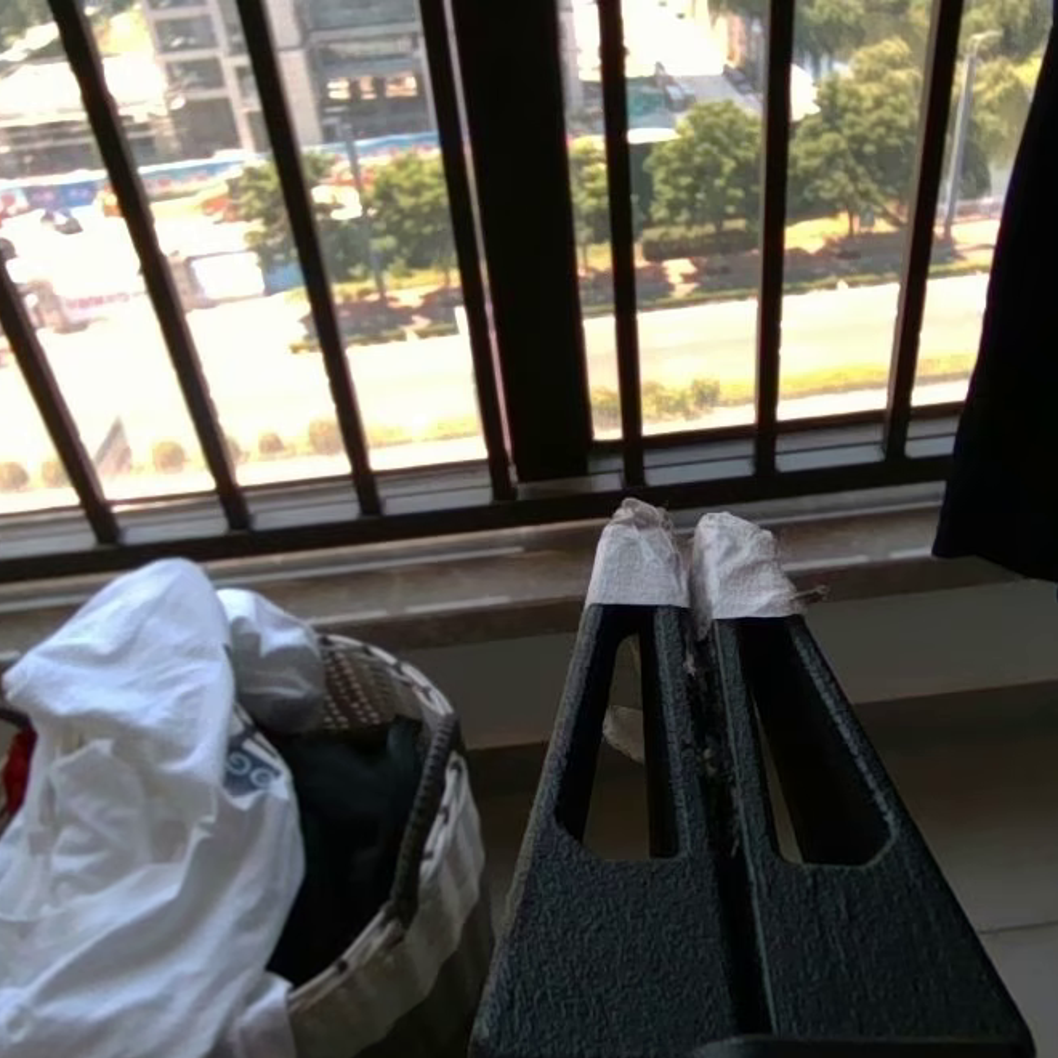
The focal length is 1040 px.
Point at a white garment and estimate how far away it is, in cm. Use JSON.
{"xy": [111, 999], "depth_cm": 56.6}
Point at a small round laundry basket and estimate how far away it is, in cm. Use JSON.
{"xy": [380, 1012], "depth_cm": 66.3}
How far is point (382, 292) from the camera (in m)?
0.90
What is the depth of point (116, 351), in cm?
90.2
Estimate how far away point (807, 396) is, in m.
0.98
